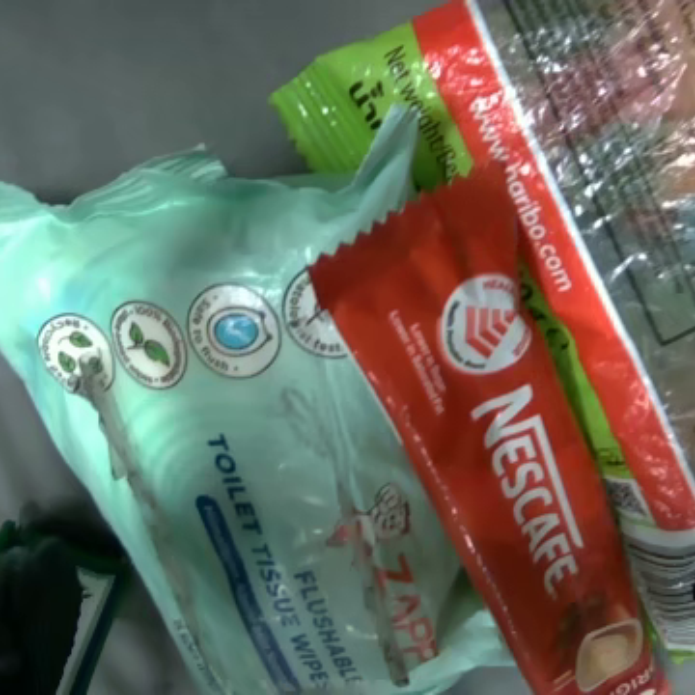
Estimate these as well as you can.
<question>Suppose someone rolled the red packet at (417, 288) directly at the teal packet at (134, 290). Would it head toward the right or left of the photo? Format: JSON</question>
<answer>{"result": "left"}</answer>
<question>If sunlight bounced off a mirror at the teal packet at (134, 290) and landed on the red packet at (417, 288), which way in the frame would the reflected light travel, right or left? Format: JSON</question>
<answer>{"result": "right"}</answer>
